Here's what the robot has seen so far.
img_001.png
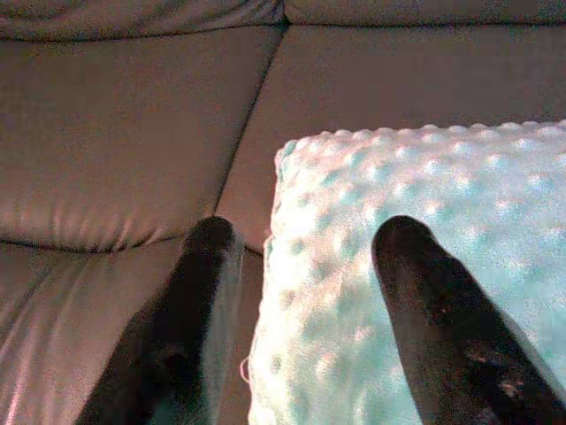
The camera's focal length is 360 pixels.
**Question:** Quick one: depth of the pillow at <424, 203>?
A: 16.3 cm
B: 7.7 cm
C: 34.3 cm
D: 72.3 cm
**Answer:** A

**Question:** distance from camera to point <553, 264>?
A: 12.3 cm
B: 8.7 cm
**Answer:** A

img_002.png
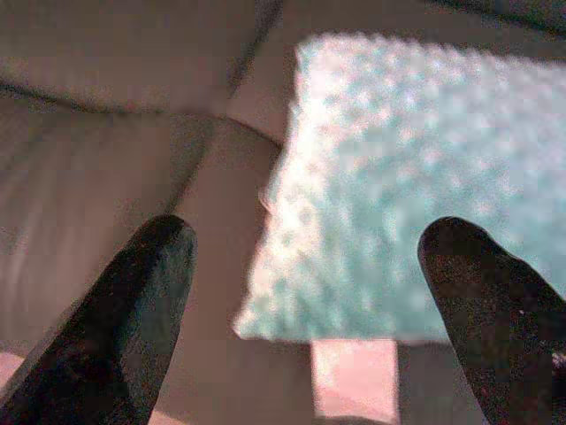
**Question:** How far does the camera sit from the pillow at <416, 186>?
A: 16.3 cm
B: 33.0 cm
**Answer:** A

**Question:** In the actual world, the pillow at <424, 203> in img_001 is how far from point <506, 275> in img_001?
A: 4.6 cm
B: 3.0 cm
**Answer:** A

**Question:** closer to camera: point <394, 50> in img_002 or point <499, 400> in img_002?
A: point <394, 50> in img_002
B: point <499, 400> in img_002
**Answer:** B

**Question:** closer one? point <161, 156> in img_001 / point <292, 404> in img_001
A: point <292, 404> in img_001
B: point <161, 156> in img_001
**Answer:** A

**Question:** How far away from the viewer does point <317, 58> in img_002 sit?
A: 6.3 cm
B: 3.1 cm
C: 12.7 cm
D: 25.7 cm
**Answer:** D

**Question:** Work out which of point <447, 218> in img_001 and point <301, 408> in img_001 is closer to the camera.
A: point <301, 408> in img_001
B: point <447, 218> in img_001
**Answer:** A

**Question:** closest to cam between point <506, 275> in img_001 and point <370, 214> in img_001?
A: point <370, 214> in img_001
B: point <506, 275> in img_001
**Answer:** B

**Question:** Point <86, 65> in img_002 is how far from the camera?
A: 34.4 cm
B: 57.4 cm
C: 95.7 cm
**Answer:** A

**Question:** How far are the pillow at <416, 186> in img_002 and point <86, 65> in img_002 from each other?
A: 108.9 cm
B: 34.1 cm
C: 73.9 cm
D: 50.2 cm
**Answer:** B

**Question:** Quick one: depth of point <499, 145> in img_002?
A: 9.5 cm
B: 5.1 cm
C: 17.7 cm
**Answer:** C

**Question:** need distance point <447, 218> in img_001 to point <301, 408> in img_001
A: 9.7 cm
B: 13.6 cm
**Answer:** A

